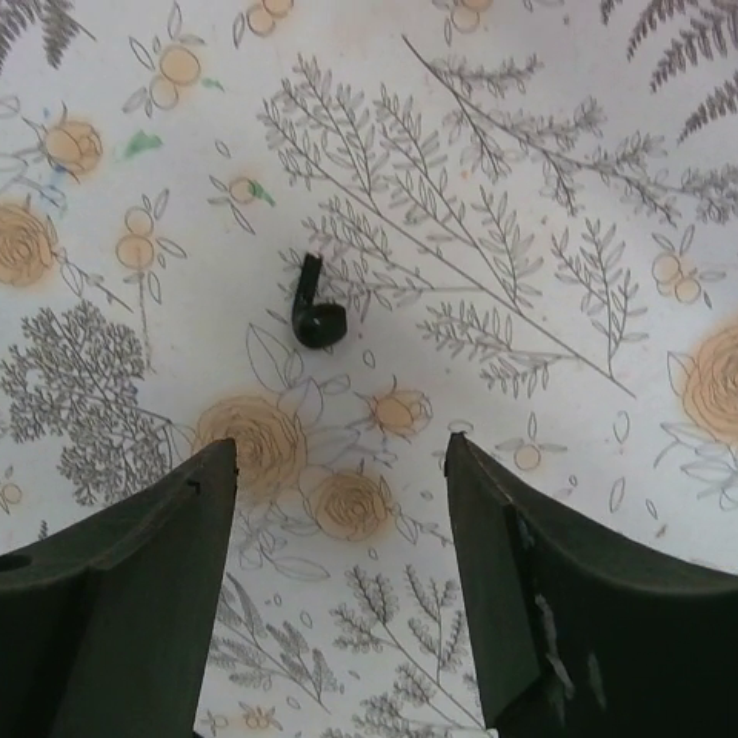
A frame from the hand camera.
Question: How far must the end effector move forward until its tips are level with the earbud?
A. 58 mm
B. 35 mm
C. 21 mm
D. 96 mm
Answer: A

